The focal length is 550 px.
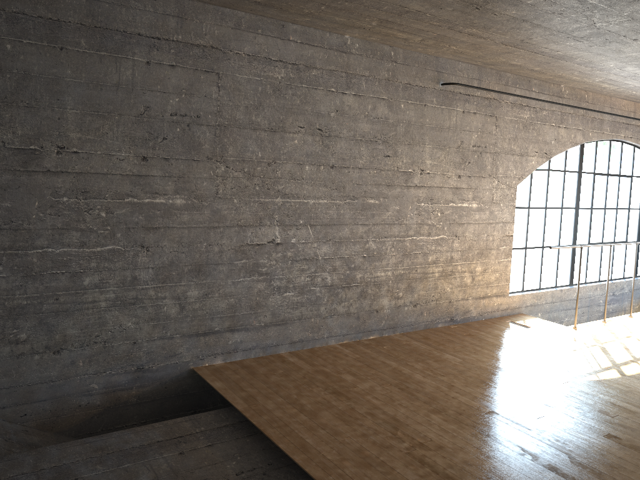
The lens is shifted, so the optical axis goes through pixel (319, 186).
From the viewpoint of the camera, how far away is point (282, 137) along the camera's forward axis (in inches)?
163

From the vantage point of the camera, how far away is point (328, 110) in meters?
4.37

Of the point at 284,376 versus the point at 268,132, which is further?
the point at 268,132

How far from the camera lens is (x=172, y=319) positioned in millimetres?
3755

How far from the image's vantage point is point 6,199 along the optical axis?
3.15m

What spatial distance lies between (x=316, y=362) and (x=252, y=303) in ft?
2.14

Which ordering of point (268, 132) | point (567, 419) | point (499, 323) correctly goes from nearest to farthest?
point (567, 419) → point (268, 132) → point (499, 323)

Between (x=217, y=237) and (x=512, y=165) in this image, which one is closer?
(x=217, y=237)

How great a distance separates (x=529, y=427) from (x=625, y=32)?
2.70m

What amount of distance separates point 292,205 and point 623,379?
282 cm

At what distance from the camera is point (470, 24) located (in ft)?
12.7

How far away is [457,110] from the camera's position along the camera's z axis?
5.20 meters

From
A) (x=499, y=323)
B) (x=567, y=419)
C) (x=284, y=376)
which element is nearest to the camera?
(x=567, y=419)

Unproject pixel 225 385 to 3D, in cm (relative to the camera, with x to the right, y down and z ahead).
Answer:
(-61, 130, 359)

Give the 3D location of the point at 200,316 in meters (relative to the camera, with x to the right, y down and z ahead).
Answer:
(-0.84, 0.91, 3.87)

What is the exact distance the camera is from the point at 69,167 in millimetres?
3328

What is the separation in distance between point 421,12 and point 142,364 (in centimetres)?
297

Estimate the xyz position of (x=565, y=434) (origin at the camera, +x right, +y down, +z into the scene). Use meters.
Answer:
(1.42, 1.44, 3.20)

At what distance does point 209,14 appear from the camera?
148 inches

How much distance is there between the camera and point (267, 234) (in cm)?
413

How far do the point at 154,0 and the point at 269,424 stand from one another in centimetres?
269

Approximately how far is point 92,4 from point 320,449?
2864mm

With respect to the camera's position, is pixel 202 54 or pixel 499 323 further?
pixel 499 323
